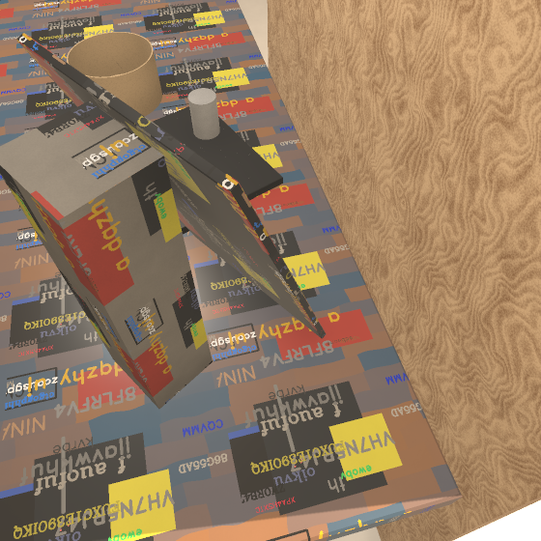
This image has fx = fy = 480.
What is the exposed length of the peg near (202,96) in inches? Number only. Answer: 1.7
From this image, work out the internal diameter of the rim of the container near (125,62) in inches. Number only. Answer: 3.6
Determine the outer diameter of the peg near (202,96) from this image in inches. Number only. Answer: 1.1
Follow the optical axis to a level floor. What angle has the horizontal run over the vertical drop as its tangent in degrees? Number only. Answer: 36
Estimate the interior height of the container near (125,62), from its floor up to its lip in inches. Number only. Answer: 2.1
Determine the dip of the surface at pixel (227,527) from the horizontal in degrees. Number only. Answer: 0
